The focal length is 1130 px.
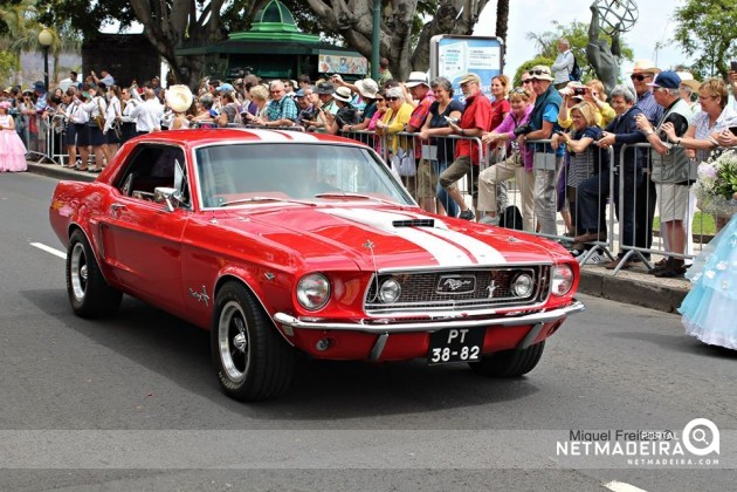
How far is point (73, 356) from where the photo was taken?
7566 mm

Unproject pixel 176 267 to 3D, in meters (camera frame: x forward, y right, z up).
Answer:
(7.15, -1.22, -0.14)

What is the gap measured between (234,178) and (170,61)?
31452 mm

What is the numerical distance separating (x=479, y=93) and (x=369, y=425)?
7.57 meters

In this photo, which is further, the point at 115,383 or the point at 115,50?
the point at 115,50

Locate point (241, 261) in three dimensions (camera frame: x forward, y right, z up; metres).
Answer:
(6.31, -0.71, -0.09)

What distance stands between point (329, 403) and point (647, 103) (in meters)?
6.11

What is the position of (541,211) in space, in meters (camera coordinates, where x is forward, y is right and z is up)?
(12.15, 1.86, 0.37)

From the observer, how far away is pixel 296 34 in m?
33.5

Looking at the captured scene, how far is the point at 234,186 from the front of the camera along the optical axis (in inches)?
288

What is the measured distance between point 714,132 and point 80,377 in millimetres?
5617

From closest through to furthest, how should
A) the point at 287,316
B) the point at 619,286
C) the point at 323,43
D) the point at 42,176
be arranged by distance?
the point at 287,316 < the point at 619,286 < the point at 42,176 < the point at 323,43

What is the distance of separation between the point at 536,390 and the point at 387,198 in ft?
5.60

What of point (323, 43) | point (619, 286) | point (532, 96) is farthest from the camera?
point (323, 43)

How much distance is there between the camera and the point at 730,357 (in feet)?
26.1

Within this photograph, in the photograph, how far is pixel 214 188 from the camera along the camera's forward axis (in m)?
7.30

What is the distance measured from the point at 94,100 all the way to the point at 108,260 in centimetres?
1700

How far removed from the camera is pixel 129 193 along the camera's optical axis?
843 centimetres

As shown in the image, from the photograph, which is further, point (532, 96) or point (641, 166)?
point (532, 96)

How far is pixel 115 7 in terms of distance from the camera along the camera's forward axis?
141ft

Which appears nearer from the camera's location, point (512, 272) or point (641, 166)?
point (512, 272)

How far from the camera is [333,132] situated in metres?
15.7

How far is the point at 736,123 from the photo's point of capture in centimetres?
945
